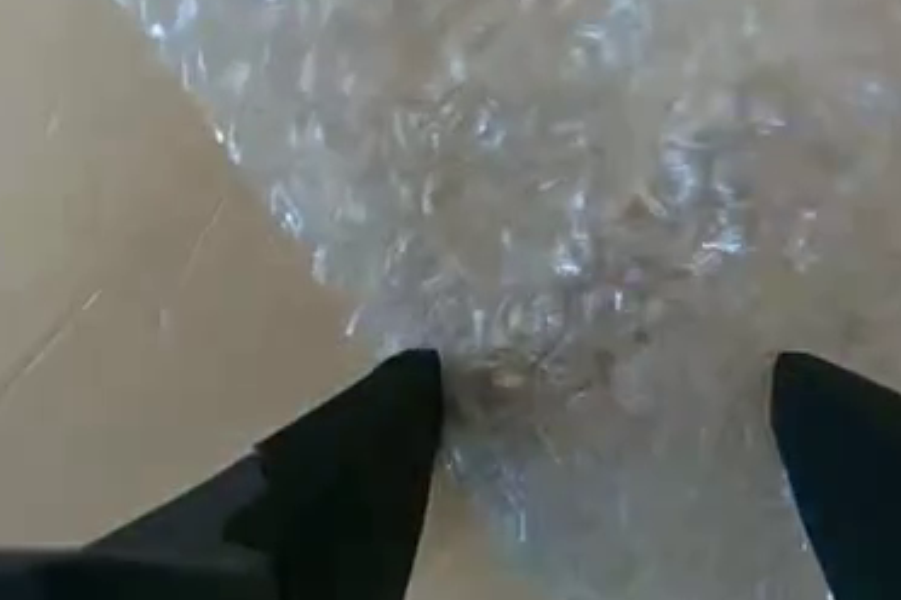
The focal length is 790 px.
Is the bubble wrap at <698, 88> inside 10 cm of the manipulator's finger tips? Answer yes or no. yes
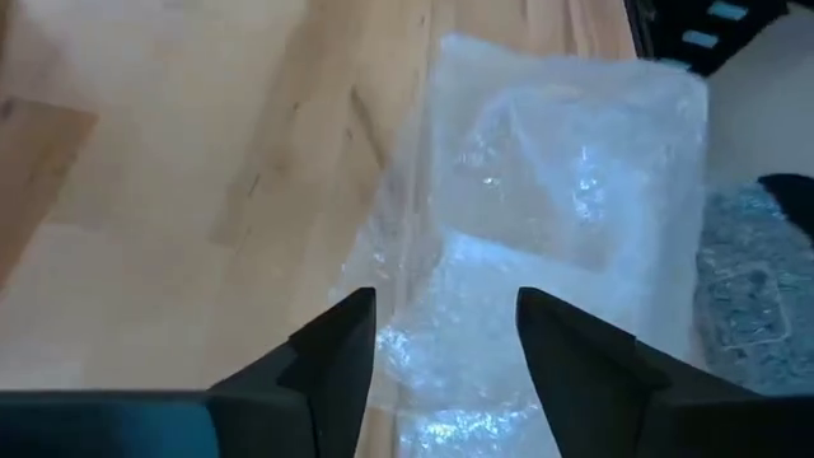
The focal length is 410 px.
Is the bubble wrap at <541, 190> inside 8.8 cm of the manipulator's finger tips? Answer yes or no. no
